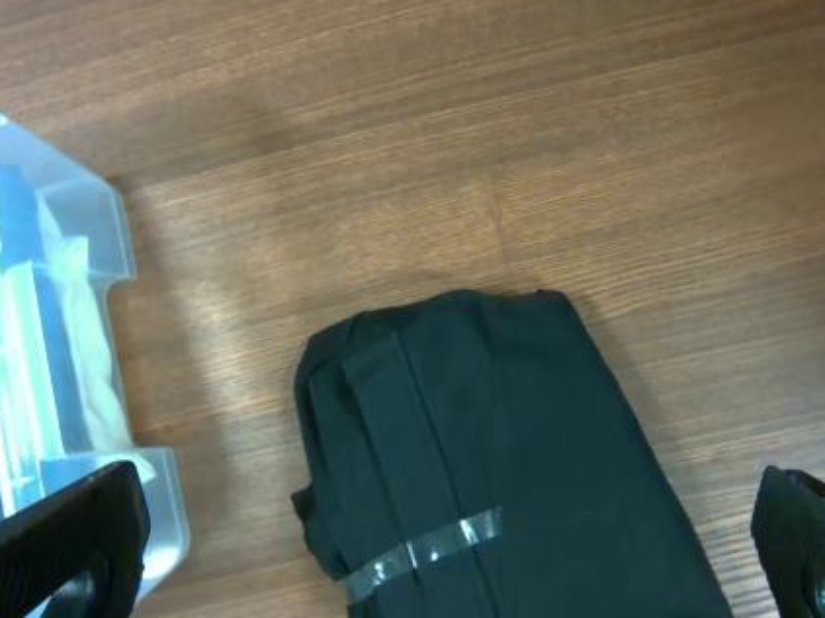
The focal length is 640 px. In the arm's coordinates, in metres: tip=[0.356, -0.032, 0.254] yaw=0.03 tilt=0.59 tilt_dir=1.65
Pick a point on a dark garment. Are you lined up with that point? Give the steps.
Dark garment: at (464, 411)
Going straight down, the gripper lands at: (482, 405)
Gap right in the image ≈ -0.009 m
Gap up in the image ≈ -0.004 m
Image right, in the arm's axes = (cos(yaw), sin(yaw)) = (cos(0.03), sin(0.03)) = (1.000, 0.030)
Image up, in the arm's axes = (-sin(yaw), cos(yaw)) = (-0.030, 1.000)
Move = gap right × image right + gap up × image up = -0.009 × (1.000, 0.030) + (-0.004) × (-0.030, 1.000) = (-0.009, -0.004) m
New position = tip + move = (0.356, -0.032) + (-0.009, -0.004) = (0.347, -0.036) m
Distance to move = √((-0.009)² + (-0.004)²) = 0.010 m
Lined up (within 0.02 m)? 0.010 < 0.02, so yes
